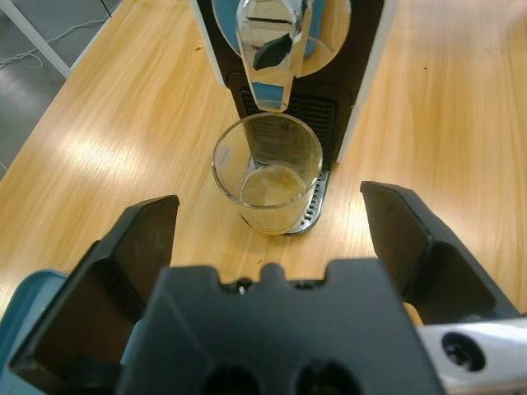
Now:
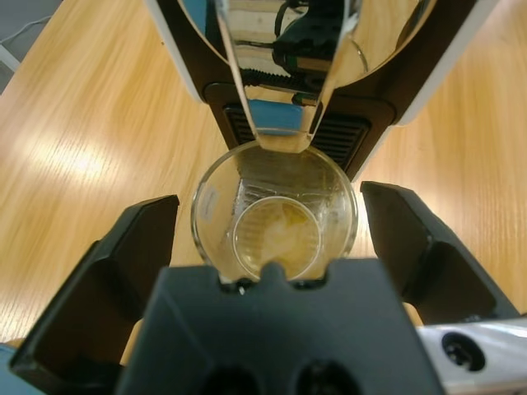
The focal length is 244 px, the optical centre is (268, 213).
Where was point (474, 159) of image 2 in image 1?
[447, 148]
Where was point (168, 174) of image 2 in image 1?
[194, 151]
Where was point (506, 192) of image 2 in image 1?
[473, 177]
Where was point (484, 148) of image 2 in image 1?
[457, 140]
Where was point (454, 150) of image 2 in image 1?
[430, 140]
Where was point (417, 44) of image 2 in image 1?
[348, 47]
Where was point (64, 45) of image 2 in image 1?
[117, 47]
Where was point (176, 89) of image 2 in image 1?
[205, 85]
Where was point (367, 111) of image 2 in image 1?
[330, 92]
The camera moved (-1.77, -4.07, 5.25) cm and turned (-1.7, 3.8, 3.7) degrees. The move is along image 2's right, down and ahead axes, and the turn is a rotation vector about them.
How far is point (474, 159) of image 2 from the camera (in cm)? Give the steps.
Match in image 1: (447, 148)
Lens distortion: small
Corrected for the turn = (447, 148) rotated by (1.7, -3.8, -3.7) degrees = (420, 133)
Disparity in x = 420 − 474 = -54 px
Pixels from centre = 420 − 268 = 152 px
Depth = (focal length × move right − pixels from centre × move ahead) / disparity = (244 × (-1.77) − 152 × 5.25) / (-54) = (-431.88 − 798) / (-54) = -1229.88 / (-54) = 22.8 cm
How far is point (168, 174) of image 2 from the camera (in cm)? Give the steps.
Match in image 1: (194, 151)
Lens distortion: small
Corrected for the turn = (194, 151) rotated by (1.7, -3.8, -3.7) degrees = (171, 147)
Disparity in y = 147 − 174 = -27 px
Pixels from centre = 147 − 213 = -66 px
Depth = (focal length × move down − pixels from centre × move ahead) / disparity = (244 × (-4.07) − (-66) × 5.25) / (-27) = (-993.08 − (-346.5)) / (-27) = -646.58 / (-27) = 23.9 cm
